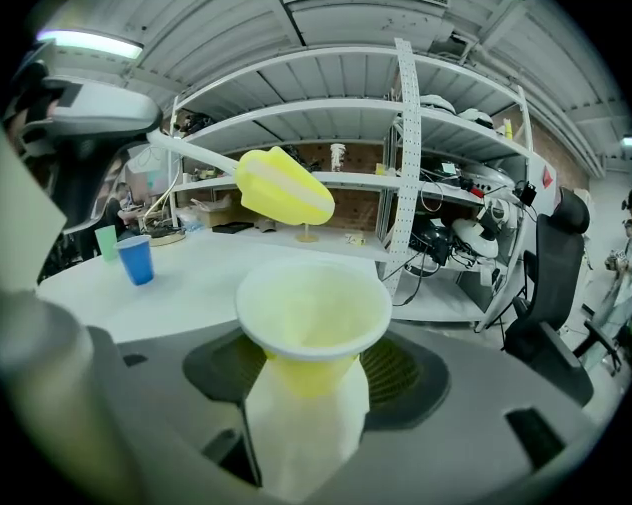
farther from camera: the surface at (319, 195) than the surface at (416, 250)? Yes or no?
no
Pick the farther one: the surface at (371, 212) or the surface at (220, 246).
the surface at (371, 212)
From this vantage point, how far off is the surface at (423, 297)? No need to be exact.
around 1.09 meters
